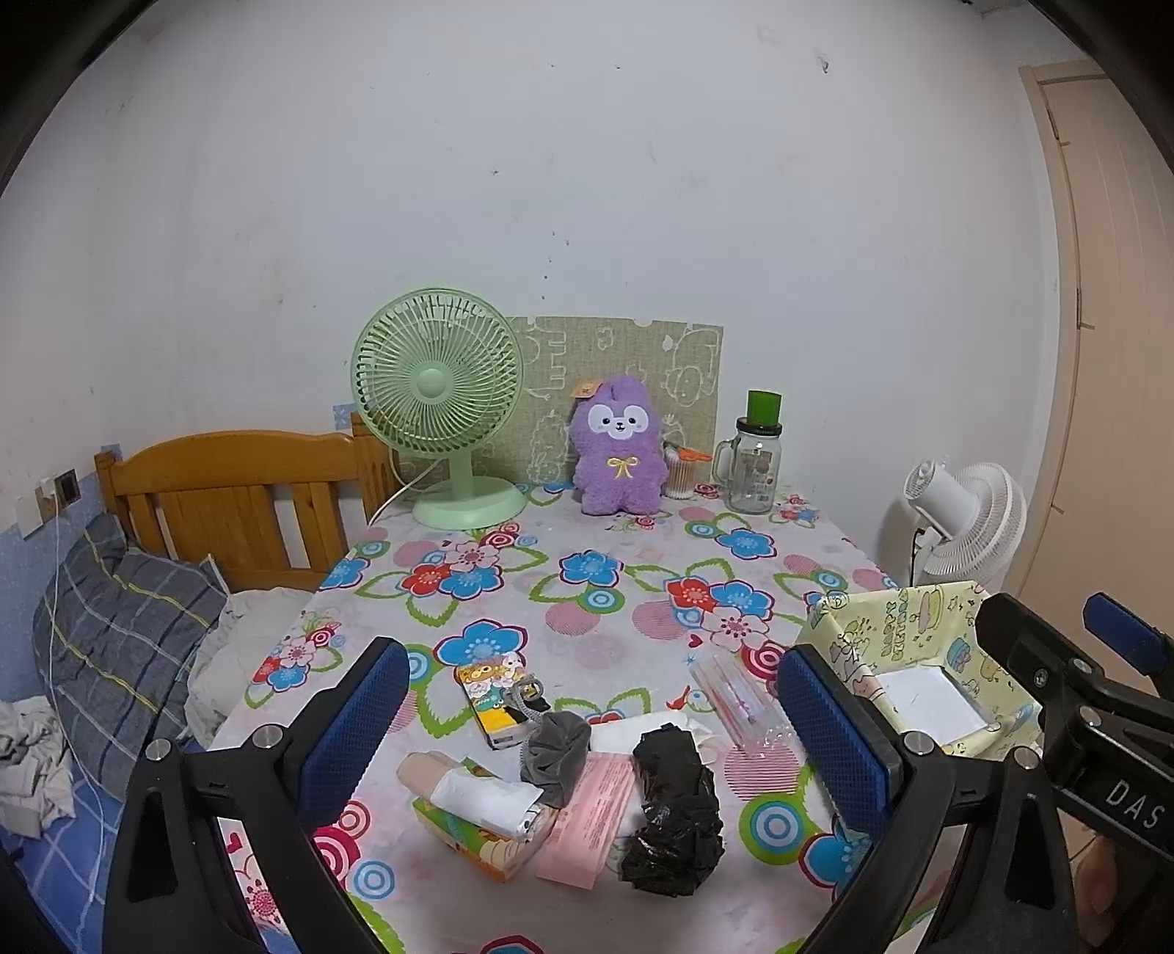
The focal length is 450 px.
On a slide of this picture viewed from its reverse side, which way from the purple plush is the green fan, right or left? Answer in JSON.
Answer: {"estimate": "right"}
Treated as a south-up map, would the gray pouch lie to the north of the purple plush? Answer in JSON.
Answer: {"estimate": "yes"}
If the camera's view of one object were obstructed by the other after lining them up, which would be doing the obstructing, the gray pouch or the purple plush? Answer in JSON.
Answer: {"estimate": "the gray pouch"}
If I tell a helper to swap the purple plush with the green fan, in which direction would they carry the green fan across the image, right or left? Answer in JSON.
Answer: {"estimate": "right"}
